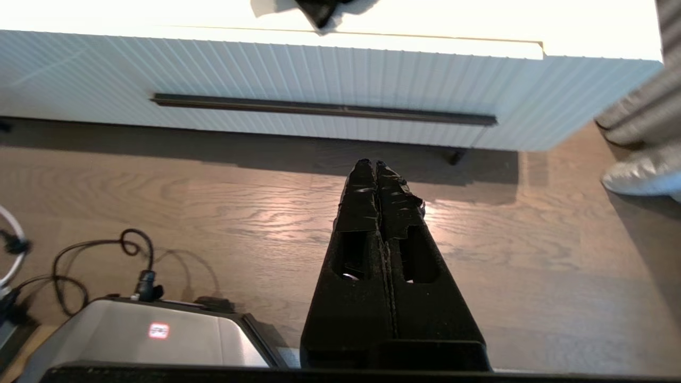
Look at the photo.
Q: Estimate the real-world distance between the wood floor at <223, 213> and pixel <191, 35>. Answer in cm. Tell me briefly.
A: A string stretched from the wood floor at <223, 213> to pixel <191, 35> would measure 47.0cm.
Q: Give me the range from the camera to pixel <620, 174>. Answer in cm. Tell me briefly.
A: Pixel <620, 174> lies at roughly 72.3cm from the camera.
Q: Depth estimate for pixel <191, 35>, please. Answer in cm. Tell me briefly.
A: In this image, the depth of pixel <191, 35> is roughly 44.4cm.
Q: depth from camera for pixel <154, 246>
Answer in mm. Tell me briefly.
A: In this image, the depth of pixel <154, 246> is roughly 822mm.
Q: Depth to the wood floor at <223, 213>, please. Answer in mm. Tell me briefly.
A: The estimated depth of the wood floor at <223, 213> from the camera is 830mm.
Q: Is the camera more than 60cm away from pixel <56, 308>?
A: Yes.
